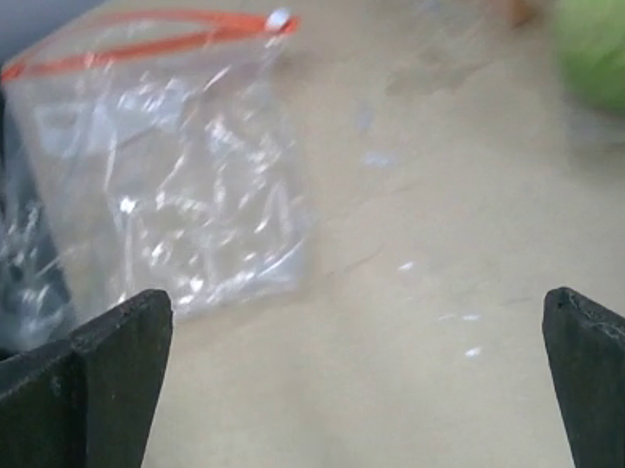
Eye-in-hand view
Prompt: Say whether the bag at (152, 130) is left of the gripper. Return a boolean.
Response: true

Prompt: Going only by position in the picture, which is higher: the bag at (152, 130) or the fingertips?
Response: the bag at (152, 130)

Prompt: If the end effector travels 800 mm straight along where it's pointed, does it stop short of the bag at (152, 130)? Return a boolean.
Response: false

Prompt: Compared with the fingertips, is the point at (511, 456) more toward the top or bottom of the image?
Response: bottom

